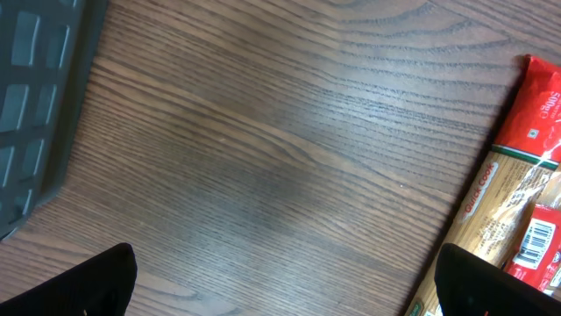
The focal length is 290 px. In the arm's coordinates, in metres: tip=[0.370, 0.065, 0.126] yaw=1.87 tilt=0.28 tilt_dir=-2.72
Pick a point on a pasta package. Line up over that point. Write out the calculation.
Pasta package: pixel (522, 159)
Spot straight below the gripper: (286, 171)
Gap right in the picture ≈ 0.162 m
Gap up in the picture ≈ 0.018 m
Picture right, in the arm's axes = (cos(yaw), sin(yaw)) = (cos(1.87), sin(1.87)) = (-0.295, 0.956)
Picture up, in the arm's axes = (-sin(yaw), cos(yaw)) = (-0.956, -0.295)
Move = gap right × picture right + gap up × picture up = 0.162 × (-0.295, 0.956) + 0.018 × (-0.956, -0.295) = (-0.065, 0.150) m
Target = tip + move = (0.370, 0.065) + (-0.065, 0.150) = (0.305, 0.215) m
Length of the move = √((-0.065)² + 0.150²) = 0.163 m
Lined up to begin with (within 0.02 m)? 0.163 ≥ 0.02, so no
